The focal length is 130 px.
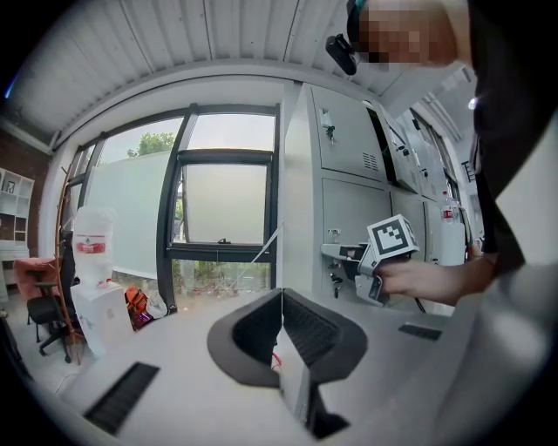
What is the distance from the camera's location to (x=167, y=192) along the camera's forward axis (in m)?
0.884

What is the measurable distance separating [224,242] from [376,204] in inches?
44.42

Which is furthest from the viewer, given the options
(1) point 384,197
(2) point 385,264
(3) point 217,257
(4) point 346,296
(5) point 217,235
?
(5) point 217,235

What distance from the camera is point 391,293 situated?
0.185m

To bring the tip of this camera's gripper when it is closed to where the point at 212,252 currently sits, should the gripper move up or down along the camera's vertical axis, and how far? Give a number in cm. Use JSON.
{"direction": "down", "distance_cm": 17.6}

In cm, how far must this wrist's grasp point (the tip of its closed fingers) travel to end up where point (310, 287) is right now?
25.8

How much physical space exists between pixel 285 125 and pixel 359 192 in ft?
3.028

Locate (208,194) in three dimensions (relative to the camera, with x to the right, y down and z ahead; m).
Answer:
(-0.650, -0.256, 1.108)

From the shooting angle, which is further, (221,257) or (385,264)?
(221,257)

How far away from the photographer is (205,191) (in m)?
1.103

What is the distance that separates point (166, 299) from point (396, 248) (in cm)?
139.0

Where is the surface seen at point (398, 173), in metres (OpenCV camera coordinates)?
(0.429, -0.177, 0.364)

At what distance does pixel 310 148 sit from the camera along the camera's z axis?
36.3cm

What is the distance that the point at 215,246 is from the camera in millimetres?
976

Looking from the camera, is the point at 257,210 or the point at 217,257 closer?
the point at 217,257

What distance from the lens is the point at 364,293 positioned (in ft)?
0.692

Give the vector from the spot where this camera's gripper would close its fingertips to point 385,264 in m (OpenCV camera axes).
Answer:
(0.185, 0.023, 0.086)

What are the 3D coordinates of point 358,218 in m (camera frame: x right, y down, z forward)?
(0.238, -0.013, 0.364)

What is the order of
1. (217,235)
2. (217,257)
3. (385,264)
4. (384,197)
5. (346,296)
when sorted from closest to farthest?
(385,264) < (346,296) < (384,197) < (217,257) < (217,235)

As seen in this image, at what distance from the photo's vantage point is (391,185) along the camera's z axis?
16.02 inches

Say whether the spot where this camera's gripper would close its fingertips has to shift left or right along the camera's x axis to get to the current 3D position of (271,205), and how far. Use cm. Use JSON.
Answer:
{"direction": "left", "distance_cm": 7.4}

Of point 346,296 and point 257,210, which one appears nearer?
point 346,296

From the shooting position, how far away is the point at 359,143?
1.313 ft

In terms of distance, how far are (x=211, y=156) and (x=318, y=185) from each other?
1096 mm

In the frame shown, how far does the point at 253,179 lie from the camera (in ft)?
3.802

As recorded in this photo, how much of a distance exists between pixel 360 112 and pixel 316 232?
1.923 feet

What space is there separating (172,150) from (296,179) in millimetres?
1234
